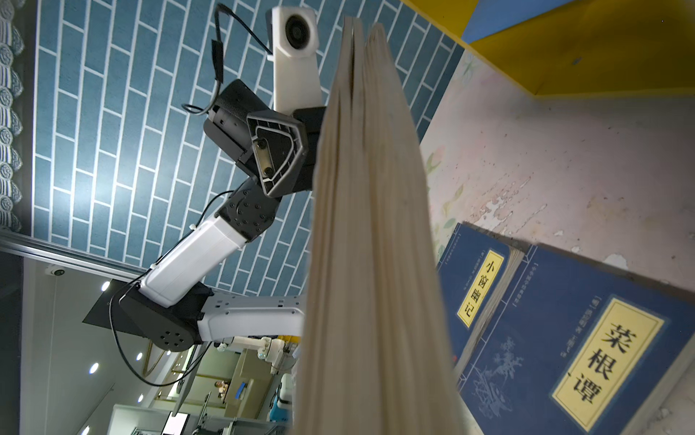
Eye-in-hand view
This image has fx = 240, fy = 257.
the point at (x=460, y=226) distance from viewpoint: 381 millimeters
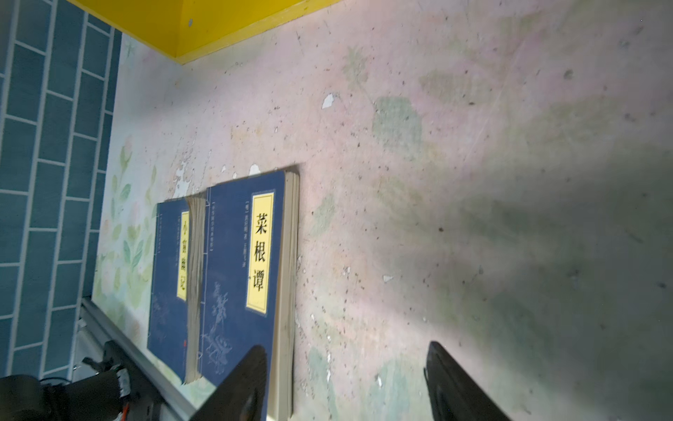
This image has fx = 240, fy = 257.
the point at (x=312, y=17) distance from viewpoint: 208 millimeters
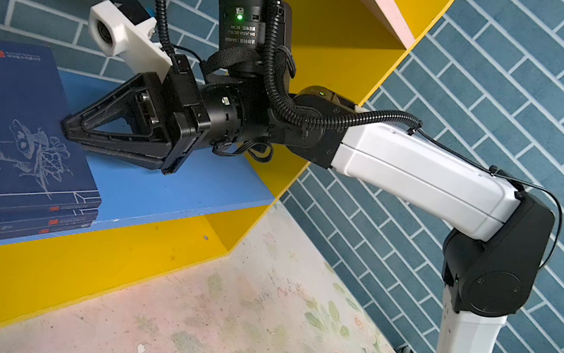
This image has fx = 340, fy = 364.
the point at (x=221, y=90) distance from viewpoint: 318 millimeters
